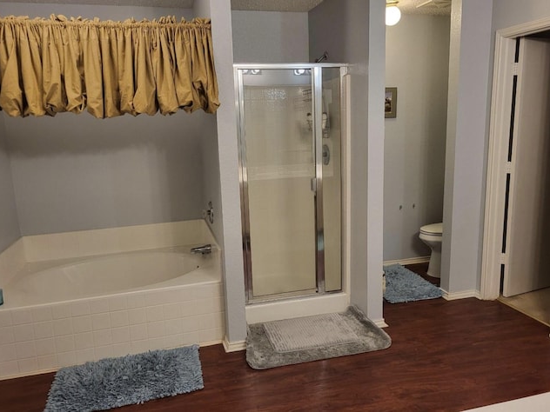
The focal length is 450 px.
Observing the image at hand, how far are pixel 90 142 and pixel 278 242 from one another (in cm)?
168

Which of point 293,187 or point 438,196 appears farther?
point 438,196

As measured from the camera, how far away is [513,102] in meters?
3.26

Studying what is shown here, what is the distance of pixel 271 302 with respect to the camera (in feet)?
10.6

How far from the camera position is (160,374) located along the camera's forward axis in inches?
102

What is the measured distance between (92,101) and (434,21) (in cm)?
320

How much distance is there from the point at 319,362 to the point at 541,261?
2.15 m

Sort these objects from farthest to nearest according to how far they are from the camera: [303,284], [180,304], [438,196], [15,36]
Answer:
[438,196] > [303,284] > [180,304] > [15,36]

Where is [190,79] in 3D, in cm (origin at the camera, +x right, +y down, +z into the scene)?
(-48, -71, 252)

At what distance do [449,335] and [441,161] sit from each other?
1.97m

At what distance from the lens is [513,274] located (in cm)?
349

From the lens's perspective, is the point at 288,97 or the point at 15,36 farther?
the point at 288,97

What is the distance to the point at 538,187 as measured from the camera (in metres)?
3.45

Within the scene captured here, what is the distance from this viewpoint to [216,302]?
2.93 metres

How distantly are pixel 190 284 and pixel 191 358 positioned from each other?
450 mm

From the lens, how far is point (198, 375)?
102 inches

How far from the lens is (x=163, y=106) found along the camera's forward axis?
250cm

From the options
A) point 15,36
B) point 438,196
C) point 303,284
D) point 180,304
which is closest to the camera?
point 15,36

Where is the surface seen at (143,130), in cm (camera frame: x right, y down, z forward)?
(-106, -61, 360)

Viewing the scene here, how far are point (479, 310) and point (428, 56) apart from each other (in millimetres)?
2333

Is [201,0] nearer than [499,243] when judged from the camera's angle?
Yes

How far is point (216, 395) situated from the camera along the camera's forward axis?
7.96ft

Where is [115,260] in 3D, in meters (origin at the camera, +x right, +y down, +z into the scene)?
(-1.24, 0.42, 3.48)
